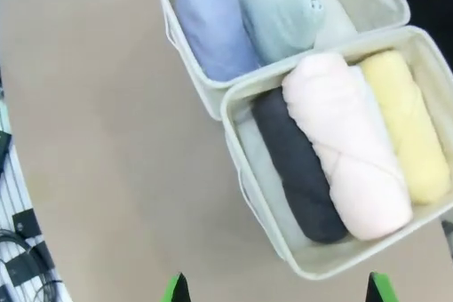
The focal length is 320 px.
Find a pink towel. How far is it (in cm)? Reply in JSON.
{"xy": [346, 144], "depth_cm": 33.2}
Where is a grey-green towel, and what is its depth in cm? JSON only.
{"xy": [284, 19], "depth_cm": 30.9}
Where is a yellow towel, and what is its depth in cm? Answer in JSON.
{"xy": [404, 125], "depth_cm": 40.4}
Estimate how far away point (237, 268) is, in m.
0.453
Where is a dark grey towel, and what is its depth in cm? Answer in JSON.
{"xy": [298, 170], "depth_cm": 38.8}
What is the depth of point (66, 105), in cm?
42.8
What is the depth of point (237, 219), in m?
0.454
